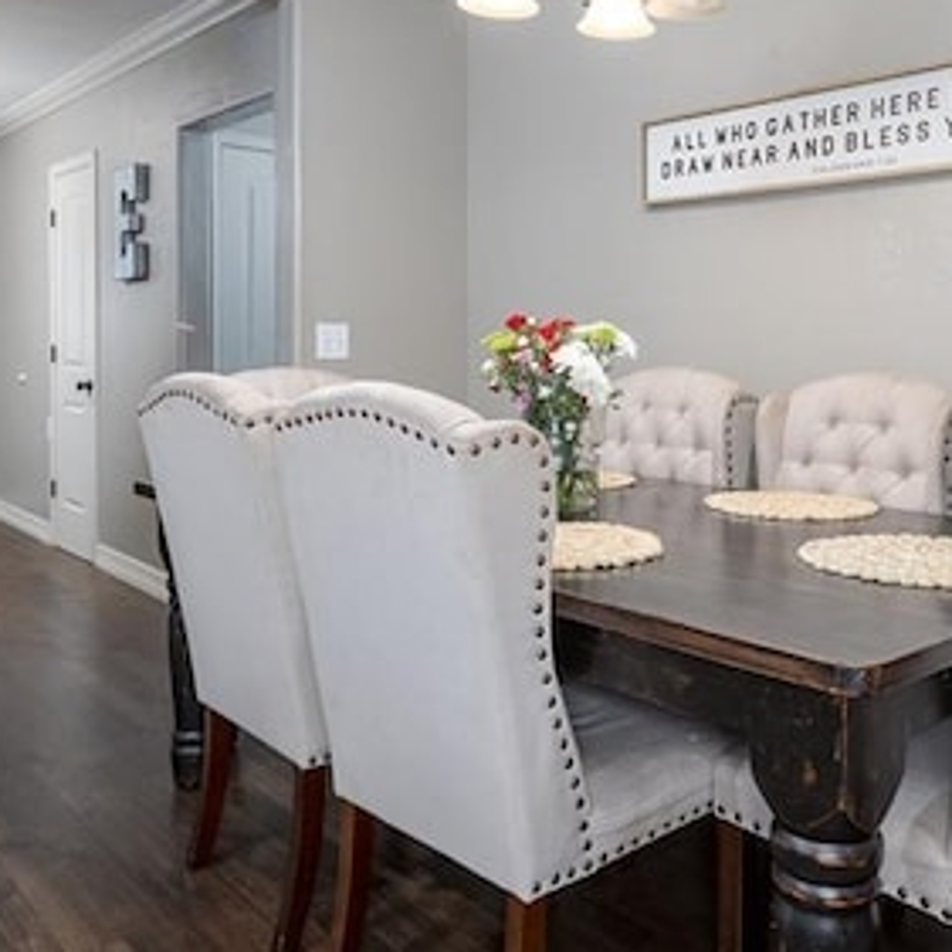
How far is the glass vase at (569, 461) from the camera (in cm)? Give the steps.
Edge pixels: (564, 420), (564, 520)
Real size: about 20.1 cm
Size in the image = 520 - 420 = 100 px
Focal length: about 1040 px
Distance from the camera = focal length * real size / size in the image = 1040 * 20.1 / 100 = 209.0 cm
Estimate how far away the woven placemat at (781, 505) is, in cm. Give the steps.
Edge pixels: (704, 503), (879, 509)
Real size: about 37.3 cm
Size in the image = sqrt((879 - 704)^2 + (509 - 503)^2) = 175 px
Distance from the camera = focal length * real size / size in the image = 1040 * 37.3 / 175 = 221.7 cm
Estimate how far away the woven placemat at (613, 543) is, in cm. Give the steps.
Edge pixels: (551, 546), (664, 547)
Real size: about 18.9 cm
Size in the image = sqrt((664 - 551)^2 + (547 - 546)^2) = 113 px
Distance from the camera = focal length * real size / size in the image = 1040 * 18.9 / 113 = 173.9 cm
